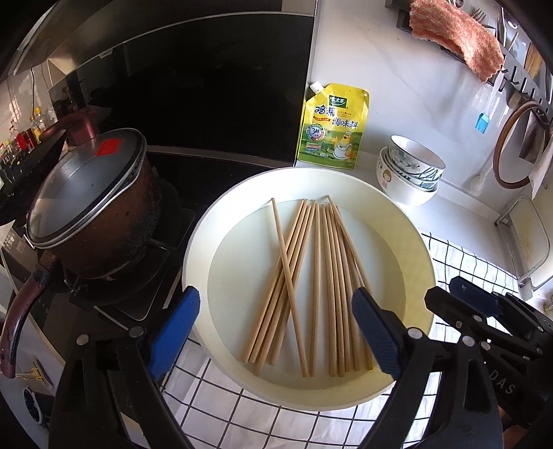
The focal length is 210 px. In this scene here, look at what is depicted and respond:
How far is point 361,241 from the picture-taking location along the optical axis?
28.7 centimetres

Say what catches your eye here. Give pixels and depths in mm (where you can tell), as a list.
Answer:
- cream basin [411, 241]: 246 mm
- lidded pot [93, 207]
- chopsticks [312, 276]: 253 mm

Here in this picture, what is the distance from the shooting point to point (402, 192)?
32.3 centimetres

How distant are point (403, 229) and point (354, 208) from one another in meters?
0.083

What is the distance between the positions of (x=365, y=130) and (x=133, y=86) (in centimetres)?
51.1

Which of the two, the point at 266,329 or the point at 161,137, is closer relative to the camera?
the point at 266,329

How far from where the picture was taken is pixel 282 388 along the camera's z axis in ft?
0.569

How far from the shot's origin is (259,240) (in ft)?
0.907

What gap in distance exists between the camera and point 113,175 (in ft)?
0.478

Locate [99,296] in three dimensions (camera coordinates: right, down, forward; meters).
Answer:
(-0.221, 0.081, 0.186)

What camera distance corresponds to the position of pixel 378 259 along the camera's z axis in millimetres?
273

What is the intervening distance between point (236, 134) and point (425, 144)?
1.316ft

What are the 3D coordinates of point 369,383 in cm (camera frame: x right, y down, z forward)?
(9.3, 15.1, 15.6)

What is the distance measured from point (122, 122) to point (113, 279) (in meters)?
0.427

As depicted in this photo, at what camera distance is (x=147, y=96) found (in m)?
0.322

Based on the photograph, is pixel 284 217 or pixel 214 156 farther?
pixel 214 156

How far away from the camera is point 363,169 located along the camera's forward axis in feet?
1.401

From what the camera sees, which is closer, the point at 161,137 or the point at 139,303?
the point at 139,303
